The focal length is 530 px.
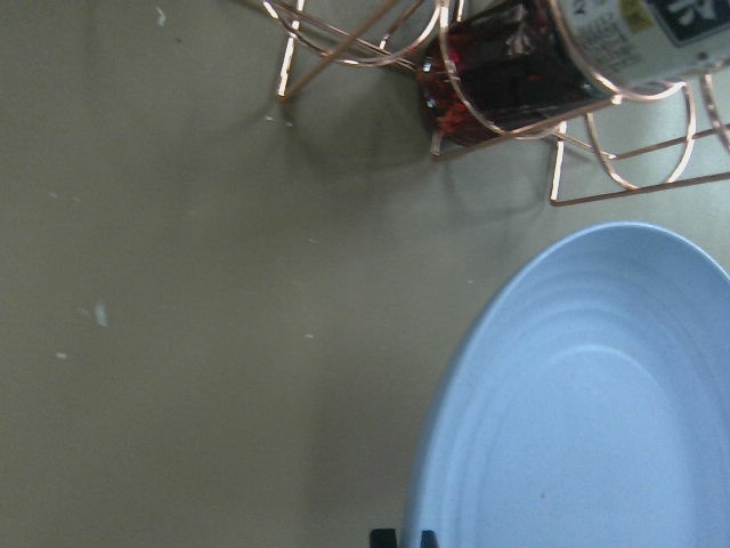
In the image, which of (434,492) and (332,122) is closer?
(434,492)

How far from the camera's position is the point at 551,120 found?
21.5cm

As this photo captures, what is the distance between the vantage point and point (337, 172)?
0.863 feet

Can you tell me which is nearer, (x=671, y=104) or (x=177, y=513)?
(x=177, y=513)

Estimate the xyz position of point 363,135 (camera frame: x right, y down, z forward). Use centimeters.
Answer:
(-0.1, -7.2, 27.0)

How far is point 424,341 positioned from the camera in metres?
0.285

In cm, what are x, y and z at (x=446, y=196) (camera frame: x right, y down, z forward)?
(4.5, -4.4, 29.3)

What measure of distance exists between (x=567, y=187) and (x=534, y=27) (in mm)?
156

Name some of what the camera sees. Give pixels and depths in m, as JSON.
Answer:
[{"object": "blue plate", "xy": [593, 411], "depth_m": 0.216}]

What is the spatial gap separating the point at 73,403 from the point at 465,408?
0.152m

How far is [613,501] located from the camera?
0.709ft

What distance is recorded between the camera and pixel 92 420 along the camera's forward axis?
212 millimetres

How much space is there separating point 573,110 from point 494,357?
0.103 meters

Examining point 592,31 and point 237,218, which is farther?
point 237,218

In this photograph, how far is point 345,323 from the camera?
0.264m

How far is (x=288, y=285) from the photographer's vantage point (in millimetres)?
250

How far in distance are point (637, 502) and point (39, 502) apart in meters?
0.241

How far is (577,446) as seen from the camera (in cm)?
20.9
